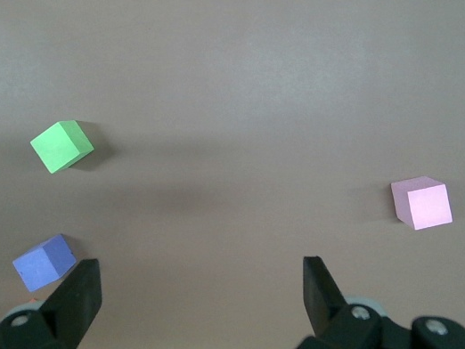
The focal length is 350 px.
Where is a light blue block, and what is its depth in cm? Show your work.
Location: (50, 259)
Opposite edges: (35, 245), (55, 281)
Size in pixels = sqrt((55 - 35)**2 + (281 - 245)**2) = 41 px
Physical size ~ 6.5 cm
Distance from the camera = focal length * physical size / size in pixels = 350 * 6.5 / 41 = 55.5 cm
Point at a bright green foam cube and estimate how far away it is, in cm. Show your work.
Location: (61, 144)
Opposite edges: (49, 127), (74, 163)
Size in pixels = sqrt((74 - 49)**2 + (163 - 127)**2) = 44 px
Physical size ~ 6.7 cm
Distance from the camera = focal length * physical size / size in pixels = 350 * 6.7 / 44 = 53.3 cm
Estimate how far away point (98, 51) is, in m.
0.574
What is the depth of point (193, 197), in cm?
59.3
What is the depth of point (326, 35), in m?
0.560
